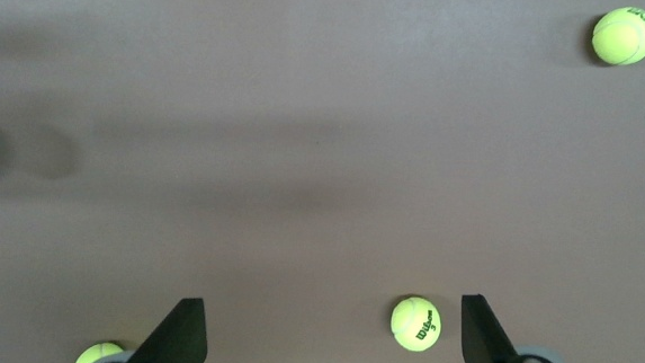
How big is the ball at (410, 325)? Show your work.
True size ≈ 6.8 cm
Edges: (392, 335), (438, 312)
Size in pixels = sqrt((438 - 392)^2 + (335 - 312)^2) = 51 px
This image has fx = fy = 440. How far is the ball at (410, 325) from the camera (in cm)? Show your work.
Distance from the camera = focal length * true size / size in pixels = 440 * 6.8 / 51 = 58.7 cm
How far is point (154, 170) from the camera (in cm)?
60.1
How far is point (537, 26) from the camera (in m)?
0.547
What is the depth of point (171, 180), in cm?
60.3
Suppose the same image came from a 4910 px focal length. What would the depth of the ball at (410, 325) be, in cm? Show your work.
Distance from the camera = focal length * true size / size in pixels = 4910 * 6.8 / 51 = 654.7 cm
